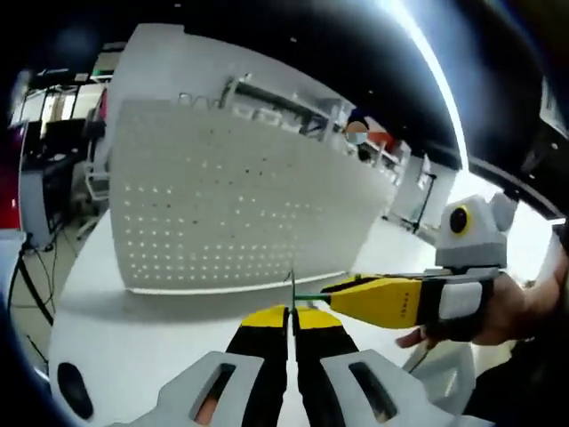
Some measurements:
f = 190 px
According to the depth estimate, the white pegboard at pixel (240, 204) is 0.340m from the camera.
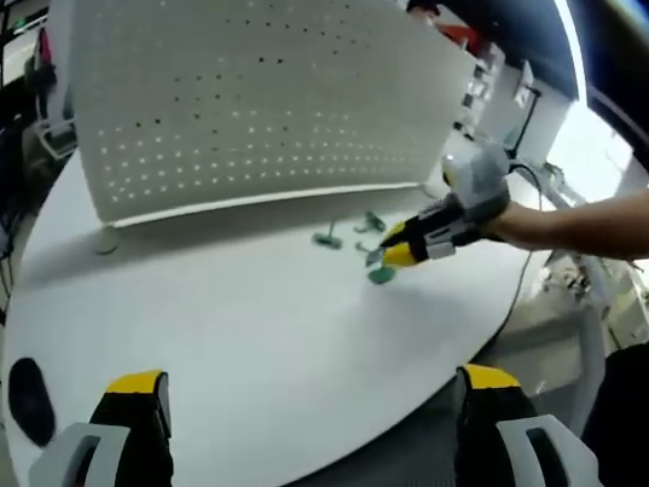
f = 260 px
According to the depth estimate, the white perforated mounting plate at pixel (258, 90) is 0.286m from the camera.
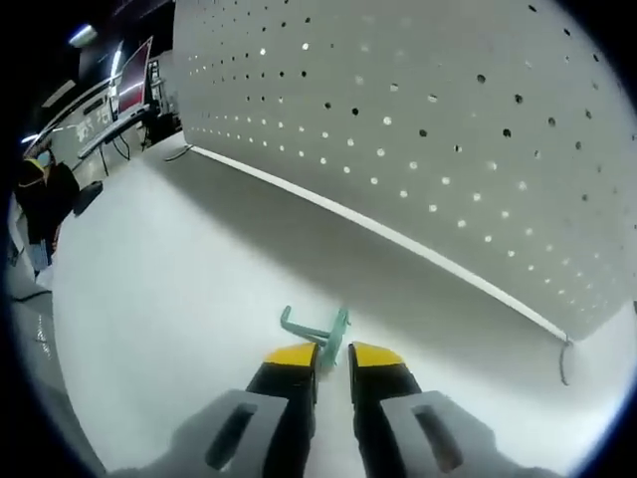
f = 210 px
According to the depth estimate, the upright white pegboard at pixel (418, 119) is 0.112m from the camera.
